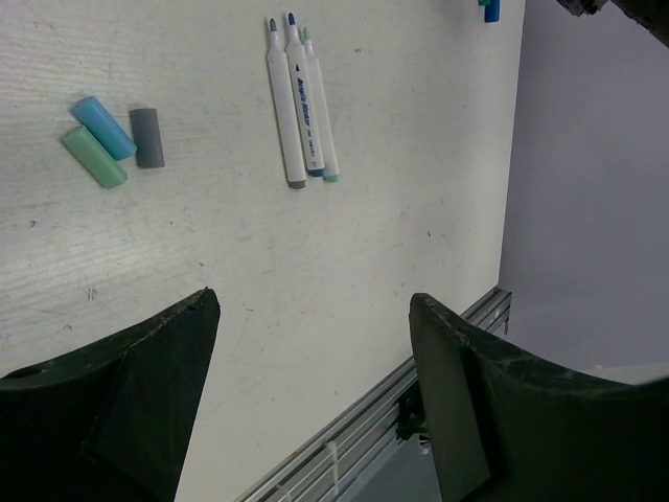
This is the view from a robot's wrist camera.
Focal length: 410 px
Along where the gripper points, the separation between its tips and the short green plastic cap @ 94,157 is 0.078 metres.
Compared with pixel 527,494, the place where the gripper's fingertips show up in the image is higher.
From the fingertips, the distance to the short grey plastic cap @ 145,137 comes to 0.135 metres.
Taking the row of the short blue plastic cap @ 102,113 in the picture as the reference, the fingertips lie below it.
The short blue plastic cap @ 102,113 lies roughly 0.140 metres from the fingertips.
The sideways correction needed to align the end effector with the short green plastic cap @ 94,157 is 0.107 metres to the left.
